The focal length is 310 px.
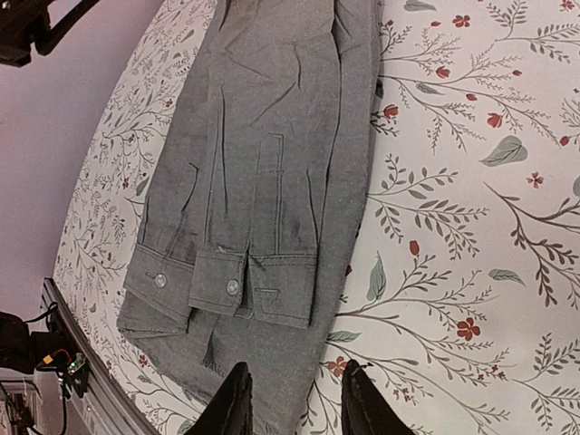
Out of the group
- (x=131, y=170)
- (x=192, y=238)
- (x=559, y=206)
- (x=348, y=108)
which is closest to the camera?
(x=559, y=206)

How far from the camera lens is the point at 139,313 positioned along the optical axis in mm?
291

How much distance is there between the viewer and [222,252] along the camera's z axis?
25.2 cm

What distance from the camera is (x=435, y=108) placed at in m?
0.196

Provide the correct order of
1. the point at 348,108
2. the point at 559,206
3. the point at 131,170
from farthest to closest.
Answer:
the point at 131,170
the point at 348,108
the point at 559,206

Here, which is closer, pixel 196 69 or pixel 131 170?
pixel 196 69

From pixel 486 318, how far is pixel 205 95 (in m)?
0.341

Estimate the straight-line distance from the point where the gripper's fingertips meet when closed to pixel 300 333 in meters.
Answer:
0.112

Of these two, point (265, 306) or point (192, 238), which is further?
point (192, 238)

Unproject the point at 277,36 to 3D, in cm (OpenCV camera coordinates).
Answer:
(-1.4, -17.9, 27.4)

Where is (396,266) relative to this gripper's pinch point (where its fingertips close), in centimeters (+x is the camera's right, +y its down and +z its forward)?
(6.6, -2.0, 9.6)

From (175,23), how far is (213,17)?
0.456 feet

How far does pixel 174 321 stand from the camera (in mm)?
264

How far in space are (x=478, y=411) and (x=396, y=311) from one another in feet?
0.286

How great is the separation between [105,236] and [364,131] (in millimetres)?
383

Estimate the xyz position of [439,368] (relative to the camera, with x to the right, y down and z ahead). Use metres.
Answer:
(0.090, 0.093, 0.159)

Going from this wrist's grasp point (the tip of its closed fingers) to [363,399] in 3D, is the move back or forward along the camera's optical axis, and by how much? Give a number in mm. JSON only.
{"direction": "back", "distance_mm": 26}

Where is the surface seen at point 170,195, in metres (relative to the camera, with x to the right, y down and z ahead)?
(-0.128, -0.022, 0.310)

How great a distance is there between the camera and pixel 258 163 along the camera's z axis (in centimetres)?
25.3

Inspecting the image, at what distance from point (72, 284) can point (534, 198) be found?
0.614 metres

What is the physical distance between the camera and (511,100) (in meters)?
0.167

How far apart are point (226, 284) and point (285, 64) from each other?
0.200 m

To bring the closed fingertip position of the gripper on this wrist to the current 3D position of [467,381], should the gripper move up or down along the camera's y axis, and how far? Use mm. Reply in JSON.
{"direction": "down", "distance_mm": 48}

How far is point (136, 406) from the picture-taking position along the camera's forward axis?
288 mm

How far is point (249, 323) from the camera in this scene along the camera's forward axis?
231 mm

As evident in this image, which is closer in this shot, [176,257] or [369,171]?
[369,171]

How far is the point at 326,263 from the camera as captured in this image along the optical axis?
0.207 m
